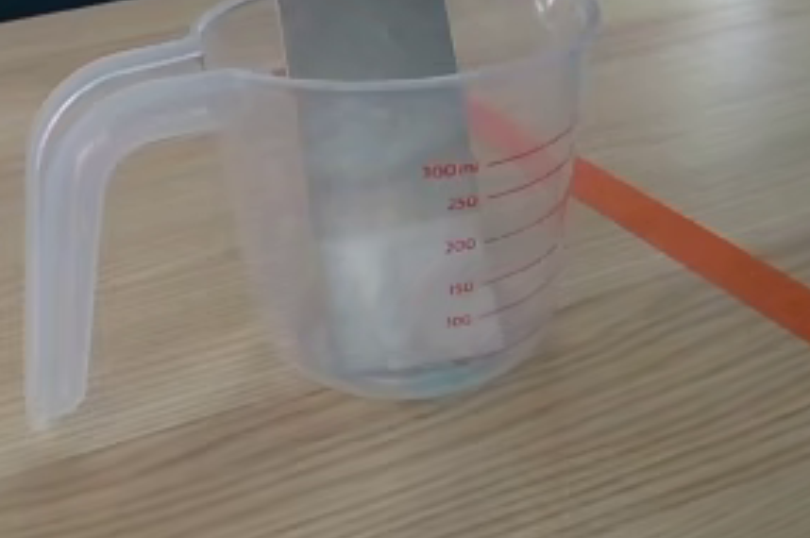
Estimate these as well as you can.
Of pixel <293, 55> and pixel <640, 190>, pixel <640, 190> is lower.
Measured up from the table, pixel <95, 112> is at 0.083 metres.
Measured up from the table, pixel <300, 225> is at 0.053 metres.
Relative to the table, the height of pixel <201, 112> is 0.079 metres.
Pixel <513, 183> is 0.059 metres above the table.
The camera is 0.160 metres above the table.
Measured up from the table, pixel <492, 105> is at 0.079 metres.
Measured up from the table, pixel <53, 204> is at 0.063 metres.
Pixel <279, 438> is 0.000 metres above the table.
